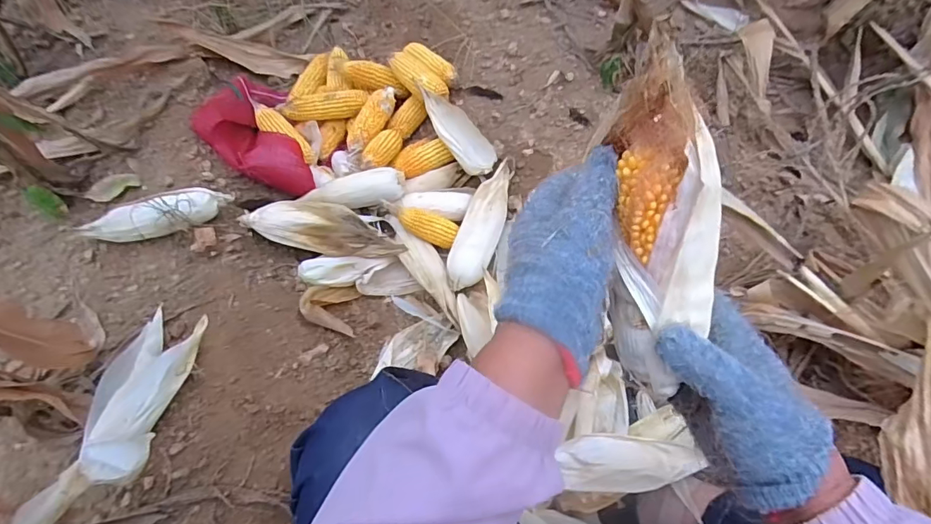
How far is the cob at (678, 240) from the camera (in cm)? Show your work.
Edge pixels: (640, 58), (675, 394)
Physical span ~ 21.2 cm
Span in pixels = sqrt((675 - 640)**2 + (394 - 58)**2) = 338 px
Focal length ~ 470 px
Distance from the camera = focal length * physical span / span in pixels = 470 * 21.2 / 338 = 29.5 cm
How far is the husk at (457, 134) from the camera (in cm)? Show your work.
Edge pixels: (419, 81), (488, 173)
Physical span ~ 22.3 cm
Span in pixels = sqrt((488 - 419)**2 + (173 - 81)**2) = 115 px
Distance from the camera = focal length * physical span / span in pixels = 470 * 22.3 / 115 = 91.1 cm
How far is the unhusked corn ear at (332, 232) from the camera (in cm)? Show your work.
Edge pixels: (247, 213), (403, 251)
Physical span ~ 28.2 cm
Span in pixels = sqrt((403 - 247)**2 + (251 - 213)**2) = 161 px
Distance from the camera = focal length * physical span / span in pixels = 470 * 28.2 / 161 = 82.3 cm
